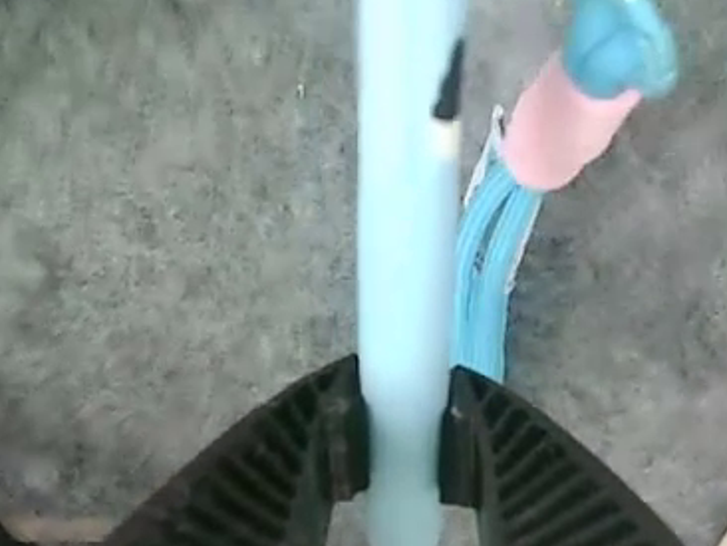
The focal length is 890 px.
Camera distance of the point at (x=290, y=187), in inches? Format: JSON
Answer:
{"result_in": 8.0}
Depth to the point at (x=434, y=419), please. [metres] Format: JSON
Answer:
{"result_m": 0.126}
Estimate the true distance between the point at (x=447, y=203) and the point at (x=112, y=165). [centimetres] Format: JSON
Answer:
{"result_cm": 11.5}
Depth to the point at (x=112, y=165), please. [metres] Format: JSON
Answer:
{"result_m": 0.204}
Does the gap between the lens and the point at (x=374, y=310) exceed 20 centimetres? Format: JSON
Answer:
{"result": false}
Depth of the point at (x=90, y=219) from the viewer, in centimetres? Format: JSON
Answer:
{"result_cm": 20.8}
